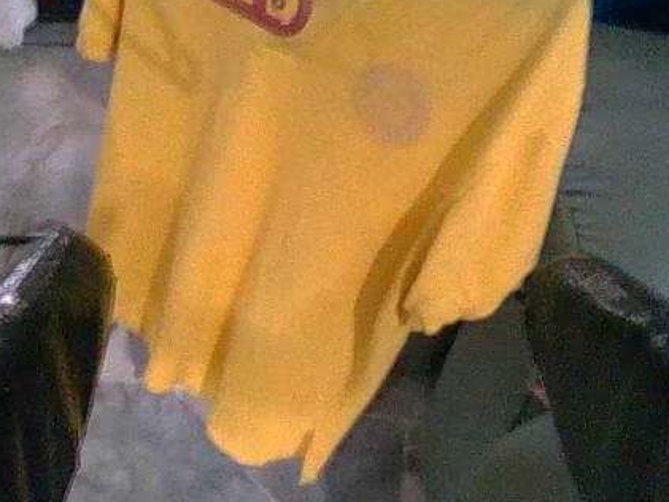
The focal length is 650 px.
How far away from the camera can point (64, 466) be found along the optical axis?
0.077 metres

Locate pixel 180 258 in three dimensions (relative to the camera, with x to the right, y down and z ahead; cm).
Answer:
(-14.4, 0.7, 58.7)

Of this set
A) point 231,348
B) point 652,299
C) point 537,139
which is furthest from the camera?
point 231,348

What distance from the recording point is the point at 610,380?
84 millimetres

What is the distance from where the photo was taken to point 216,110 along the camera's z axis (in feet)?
1.706

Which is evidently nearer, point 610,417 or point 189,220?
point 610,417

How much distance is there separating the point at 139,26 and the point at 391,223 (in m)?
0.277

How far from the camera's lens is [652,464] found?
0.254 feet

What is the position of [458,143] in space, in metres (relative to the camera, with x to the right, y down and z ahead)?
(0.084, -0.074, 0.456)

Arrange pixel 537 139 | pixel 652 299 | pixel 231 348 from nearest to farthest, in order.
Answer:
pixel 652 299
pixel 537 139
pixel 231 348

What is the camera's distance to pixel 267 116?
1.616ft

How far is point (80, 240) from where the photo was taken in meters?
0.090

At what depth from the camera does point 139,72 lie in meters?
0.565

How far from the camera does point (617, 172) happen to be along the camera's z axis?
0.524 m

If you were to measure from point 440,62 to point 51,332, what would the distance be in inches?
15.88

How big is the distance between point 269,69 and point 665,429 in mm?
435

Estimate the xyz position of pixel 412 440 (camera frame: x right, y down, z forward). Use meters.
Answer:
(0.111, 0.278, 0.957)

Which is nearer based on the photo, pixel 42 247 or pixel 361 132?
pixel 42 247

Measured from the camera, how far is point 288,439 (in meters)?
0.644

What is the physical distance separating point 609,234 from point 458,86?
0.159 meters

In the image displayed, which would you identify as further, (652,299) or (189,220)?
(189,220)

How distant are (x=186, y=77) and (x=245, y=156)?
10.3 cm

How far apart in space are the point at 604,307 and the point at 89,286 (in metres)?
0.067
